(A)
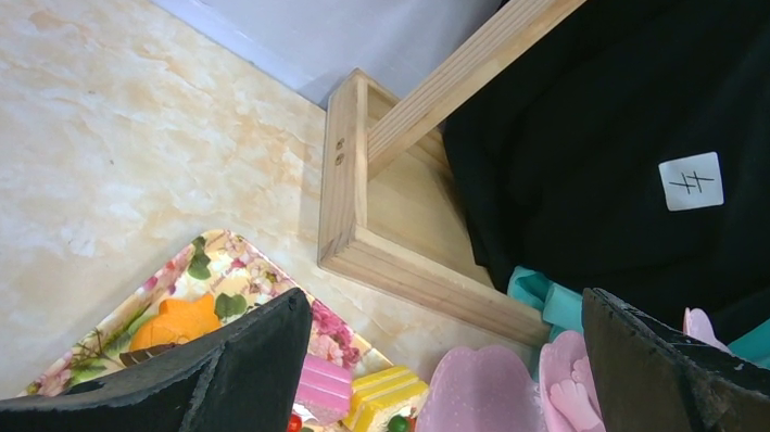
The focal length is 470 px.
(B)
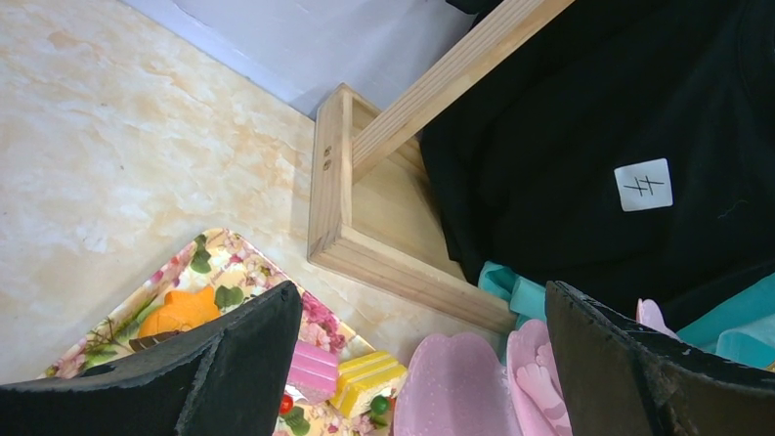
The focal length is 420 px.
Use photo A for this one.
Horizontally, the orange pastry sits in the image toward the left.
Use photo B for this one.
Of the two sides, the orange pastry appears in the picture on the left.
